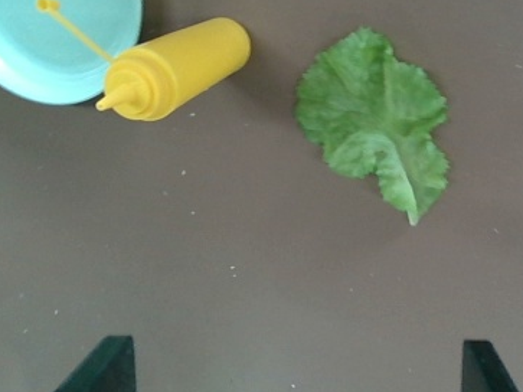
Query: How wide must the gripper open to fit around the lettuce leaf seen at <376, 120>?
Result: approximately 149mm
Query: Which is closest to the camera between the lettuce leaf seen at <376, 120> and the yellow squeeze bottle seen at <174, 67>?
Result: the yellow squeeze bottle
